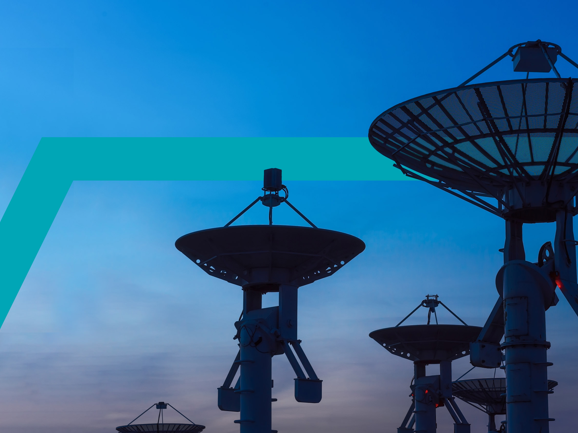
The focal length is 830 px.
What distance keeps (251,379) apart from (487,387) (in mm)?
36141

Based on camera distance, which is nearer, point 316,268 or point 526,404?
point 526,404

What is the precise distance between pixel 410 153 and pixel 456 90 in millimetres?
4631

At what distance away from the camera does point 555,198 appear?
32.4 meters

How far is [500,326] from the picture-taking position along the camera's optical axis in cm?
3420

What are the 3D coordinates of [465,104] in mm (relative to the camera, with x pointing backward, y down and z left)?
(-30008, -4061, -6364)

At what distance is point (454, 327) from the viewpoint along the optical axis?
56.9 metres

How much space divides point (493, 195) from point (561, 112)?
5.13m

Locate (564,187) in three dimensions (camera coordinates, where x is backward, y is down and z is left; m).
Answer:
(-32.62, -1.16, -10.82)

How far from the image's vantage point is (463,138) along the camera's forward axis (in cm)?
3180

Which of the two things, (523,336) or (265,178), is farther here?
(265,178)

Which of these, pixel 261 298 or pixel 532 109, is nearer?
pixel 532 109

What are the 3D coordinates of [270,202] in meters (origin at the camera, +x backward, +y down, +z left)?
(-47.04, -0.77, 1.05)

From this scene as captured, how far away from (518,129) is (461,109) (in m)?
2.60

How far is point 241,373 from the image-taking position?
43047 mm

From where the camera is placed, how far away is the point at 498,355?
33012 mm

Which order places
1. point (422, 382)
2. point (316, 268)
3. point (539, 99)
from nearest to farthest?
point (539, 99), point (316, 268), point (422, 382)

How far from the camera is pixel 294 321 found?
4384cm

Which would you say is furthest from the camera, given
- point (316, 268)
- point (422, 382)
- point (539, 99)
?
point (422, 382)

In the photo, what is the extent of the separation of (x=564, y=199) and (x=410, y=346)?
2761 centimetres

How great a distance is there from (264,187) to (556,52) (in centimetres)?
1973

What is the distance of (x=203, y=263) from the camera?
44.6 meters

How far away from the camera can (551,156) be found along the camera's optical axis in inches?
1241
